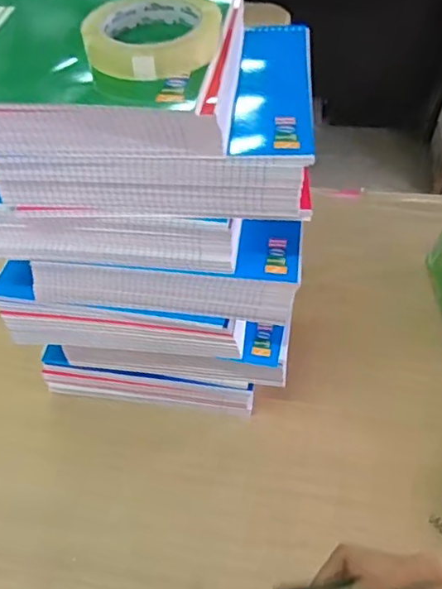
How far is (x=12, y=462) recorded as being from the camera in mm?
678

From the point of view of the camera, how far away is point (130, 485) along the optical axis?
1.949 ft

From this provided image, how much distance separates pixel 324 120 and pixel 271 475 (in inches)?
93.70

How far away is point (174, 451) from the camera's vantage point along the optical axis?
617mm

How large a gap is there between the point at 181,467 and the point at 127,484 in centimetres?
6.2

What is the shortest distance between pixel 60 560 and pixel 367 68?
2.413 m

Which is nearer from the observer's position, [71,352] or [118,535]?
[118,535]

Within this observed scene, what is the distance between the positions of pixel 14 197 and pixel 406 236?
0.608 m

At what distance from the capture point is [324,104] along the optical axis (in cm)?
262.9

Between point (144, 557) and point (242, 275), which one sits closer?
point (242, 275)

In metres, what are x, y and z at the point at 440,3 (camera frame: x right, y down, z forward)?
(0.844, -1.120, 2.187)

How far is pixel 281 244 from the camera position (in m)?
0.521

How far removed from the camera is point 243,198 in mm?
447

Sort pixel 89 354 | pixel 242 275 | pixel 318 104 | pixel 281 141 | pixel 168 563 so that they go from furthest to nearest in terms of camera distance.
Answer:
pixel 318 104 → pixel 89 354 → pixel 168 563 → pixel 242 275 → pixel 281 141

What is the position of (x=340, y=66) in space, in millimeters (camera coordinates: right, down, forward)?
(514, -983, 2429)

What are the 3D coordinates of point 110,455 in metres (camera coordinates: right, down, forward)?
(-0.121, 0.176, 0.601)

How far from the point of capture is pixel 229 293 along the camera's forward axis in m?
0.520

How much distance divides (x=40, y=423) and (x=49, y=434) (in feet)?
0.060

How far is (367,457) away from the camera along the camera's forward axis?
64.9 cm

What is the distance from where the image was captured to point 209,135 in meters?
0.403

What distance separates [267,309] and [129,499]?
0.259 metres

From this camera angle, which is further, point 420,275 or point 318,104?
point 318,104

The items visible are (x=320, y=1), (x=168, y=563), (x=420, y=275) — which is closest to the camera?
(x=168, y=563)
